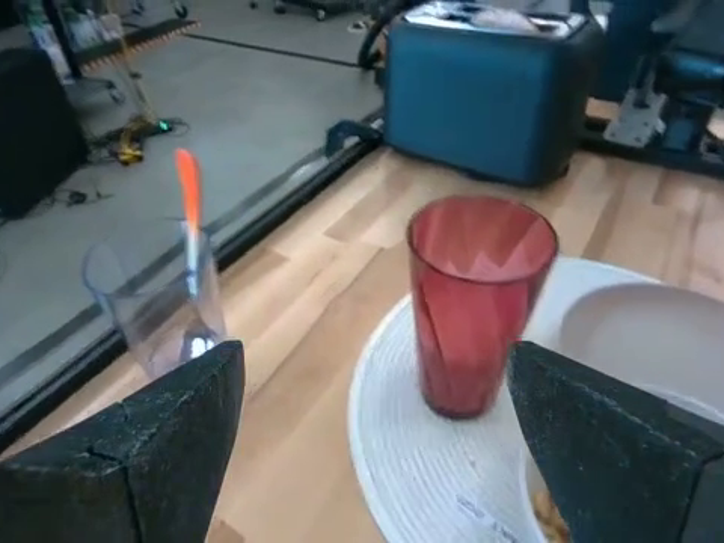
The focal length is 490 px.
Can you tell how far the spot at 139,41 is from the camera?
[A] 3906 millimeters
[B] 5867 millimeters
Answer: [A]
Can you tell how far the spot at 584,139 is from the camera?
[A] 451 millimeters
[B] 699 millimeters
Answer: [B]
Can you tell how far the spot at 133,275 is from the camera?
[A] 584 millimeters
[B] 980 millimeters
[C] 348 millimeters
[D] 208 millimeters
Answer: [C]
